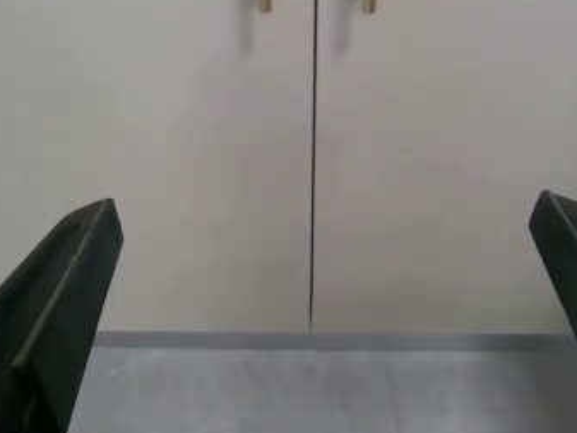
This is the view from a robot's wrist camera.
Say how much deeper pixel (315, 319) sits than pixel (36, 84).
A: 6.7 centimetres
B: 45.6 centimetres
C: 24.1 centimetres
D: 12.7 centimetres

C

Work out which of pixel (437, 50) and pixel (365, 197) is closer to the camera.
A: pixel (365, 197)
B: pixel (437, 50)

B

How far is pixel (228, 23) from me, looking through this camera?
A: 79.2 centimetres
B: 48.3 centimetres

B

Is it pixel (250, 266) or pixel (500, 24) that's farther from the camera?
A: pixel (250, 266)
B: pixel (500, 24)

A

How far is pixel (365, 197) to pixel (36, 84)?
A: 8.3 centimetres
B: 34.9 centimetres
C: 21.6 centimetres
D: 13.4 centimetres

B

What's the 3D distance pixel (315, 319) to pixel (250, 266)?
A: 13.8 centimetres
B: 29.3 centimetres

A

I'd like to know the distance between pixel (500, 24) and pixel (228, 23).
A: 10.7 centimetres
B: 23.3 centimetres

B

